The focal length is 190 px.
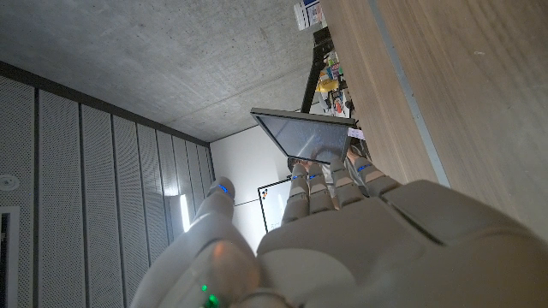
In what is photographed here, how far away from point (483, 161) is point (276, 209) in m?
1.967

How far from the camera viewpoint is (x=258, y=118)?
741 mm

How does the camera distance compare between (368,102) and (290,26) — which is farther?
(290,26)

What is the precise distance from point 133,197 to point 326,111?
198.1cm

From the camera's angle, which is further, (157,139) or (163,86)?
(157,139)

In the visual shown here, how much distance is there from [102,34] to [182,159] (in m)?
1.245

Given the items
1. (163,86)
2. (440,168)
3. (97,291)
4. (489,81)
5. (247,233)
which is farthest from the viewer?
(247,233)

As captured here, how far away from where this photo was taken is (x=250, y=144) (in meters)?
2.535

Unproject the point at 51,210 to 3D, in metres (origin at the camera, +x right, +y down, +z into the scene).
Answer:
(-1.192, 0.232, 1.015)

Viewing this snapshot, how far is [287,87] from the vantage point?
1.890 m

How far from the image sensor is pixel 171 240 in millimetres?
1680

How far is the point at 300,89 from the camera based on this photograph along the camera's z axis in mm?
1991

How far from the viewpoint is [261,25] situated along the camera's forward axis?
3.854 ft

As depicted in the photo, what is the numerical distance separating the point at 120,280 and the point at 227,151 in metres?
1.637

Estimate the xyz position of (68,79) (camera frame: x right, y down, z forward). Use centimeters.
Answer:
(-128.9, -48.4, 118.3)

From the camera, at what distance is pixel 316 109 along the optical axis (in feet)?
7.931

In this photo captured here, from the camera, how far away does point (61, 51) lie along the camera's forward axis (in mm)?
1019

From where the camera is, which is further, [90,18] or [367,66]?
[90,18]

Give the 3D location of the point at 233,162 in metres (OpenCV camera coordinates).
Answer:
(-0.558, -0.018, 2.546)

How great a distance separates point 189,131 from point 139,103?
0.675 metres

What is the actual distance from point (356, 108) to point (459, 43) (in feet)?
1.116

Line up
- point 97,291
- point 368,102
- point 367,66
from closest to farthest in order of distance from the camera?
point 367,66
point 368,102
point 97,291

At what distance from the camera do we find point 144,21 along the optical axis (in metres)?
0.984
